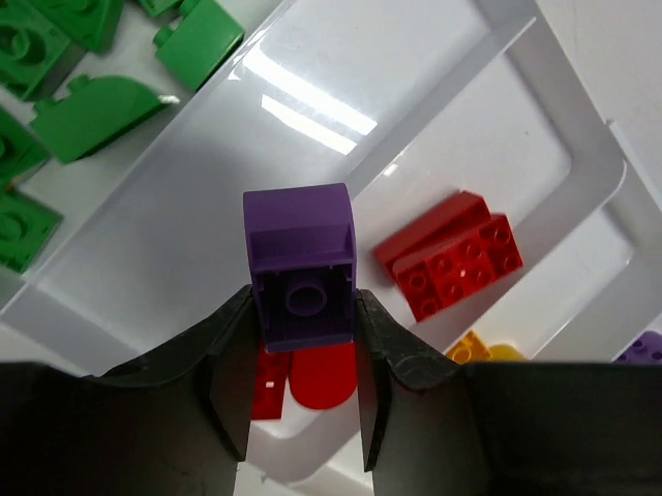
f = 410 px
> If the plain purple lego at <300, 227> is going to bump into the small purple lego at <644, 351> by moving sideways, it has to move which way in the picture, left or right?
right
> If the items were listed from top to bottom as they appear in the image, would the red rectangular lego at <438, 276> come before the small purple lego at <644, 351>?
yes
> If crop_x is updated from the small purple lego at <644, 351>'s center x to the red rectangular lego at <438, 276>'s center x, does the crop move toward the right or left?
left
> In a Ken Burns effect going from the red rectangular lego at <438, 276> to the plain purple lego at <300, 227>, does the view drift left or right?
left
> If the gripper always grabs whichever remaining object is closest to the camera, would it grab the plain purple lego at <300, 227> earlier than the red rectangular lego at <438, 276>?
yes
